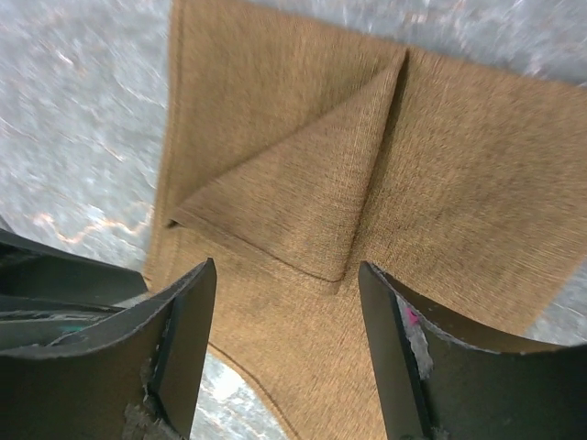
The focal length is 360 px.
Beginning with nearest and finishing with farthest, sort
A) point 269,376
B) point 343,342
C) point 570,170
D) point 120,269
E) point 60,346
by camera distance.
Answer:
point 60,346 < point 570,170 < point 120,269 < point 343,342 < point 269,376

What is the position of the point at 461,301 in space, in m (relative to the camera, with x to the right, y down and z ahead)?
(0.087, 0.041, 0.182)

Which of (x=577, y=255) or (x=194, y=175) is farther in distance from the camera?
(x=194, y=175)

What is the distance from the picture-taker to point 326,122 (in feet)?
0.632

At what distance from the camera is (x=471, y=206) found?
0.172 m

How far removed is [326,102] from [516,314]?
0.145 meters

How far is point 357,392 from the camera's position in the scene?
0.208m

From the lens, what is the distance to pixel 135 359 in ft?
0.236

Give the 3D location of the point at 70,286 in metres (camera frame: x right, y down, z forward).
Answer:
(-0.116, 0.034, 0.186)

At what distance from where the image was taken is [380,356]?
116 mm

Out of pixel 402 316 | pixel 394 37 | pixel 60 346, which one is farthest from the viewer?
pixel 394 37

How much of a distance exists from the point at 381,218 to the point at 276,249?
0.062 meters

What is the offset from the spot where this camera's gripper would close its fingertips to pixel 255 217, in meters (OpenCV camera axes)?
(-0.020, -0.023, 0.070)

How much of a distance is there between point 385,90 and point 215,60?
11.6cm

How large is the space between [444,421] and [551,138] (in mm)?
136

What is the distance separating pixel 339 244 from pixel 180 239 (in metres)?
0.141

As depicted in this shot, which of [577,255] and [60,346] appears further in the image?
[577,255]

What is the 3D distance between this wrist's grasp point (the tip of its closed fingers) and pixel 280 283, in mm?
90

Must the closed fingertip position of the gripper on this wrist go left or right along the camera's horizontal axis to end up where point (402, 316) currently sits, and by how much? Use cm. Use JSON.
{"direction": "right", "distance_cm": 3.1}

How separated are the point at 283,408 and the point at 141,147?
220mm

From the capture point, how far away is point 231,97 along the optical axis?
228mm

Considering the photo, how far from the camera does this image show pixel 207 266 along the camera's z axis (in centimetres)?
13.9

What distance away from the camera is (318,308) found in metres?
0.226

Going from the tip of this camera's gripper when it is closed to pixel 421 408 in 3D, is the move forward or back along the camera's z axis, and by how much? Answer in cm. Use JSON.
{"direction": "back", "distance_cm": 6.8}

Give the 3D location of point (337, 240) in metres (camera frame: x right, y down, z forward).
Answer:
(0.025, 0.011, 0.192)

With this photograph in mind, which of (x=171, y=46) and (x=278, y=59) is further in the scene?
(x=171, y=46)

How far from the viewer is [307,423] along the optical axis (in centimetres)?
23.0
